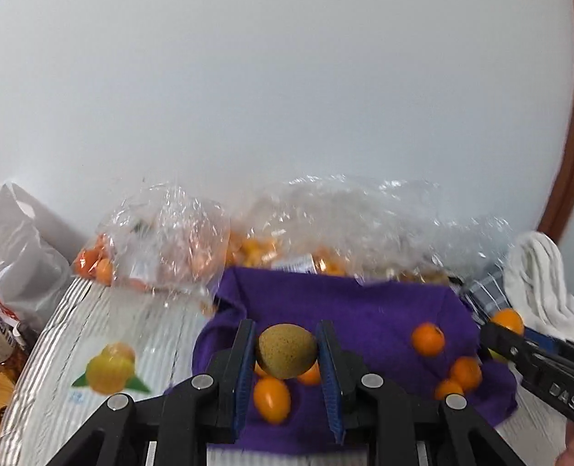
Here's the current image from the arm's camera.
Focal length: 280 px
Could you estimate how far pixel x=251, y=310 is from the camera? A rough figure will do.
Around 13 in.
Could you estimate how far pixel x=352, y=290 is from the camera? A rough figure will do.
Around 14 in.
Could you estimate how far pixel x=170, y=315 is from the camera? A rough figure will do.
Around 12 in.
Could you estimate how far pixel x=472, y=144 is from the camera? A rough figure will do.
Around 16 in.
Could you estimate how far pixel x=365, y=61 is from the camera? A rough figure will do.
Around 13 in.
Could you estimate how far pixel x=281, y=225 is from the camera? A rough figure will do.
Around 15 in.
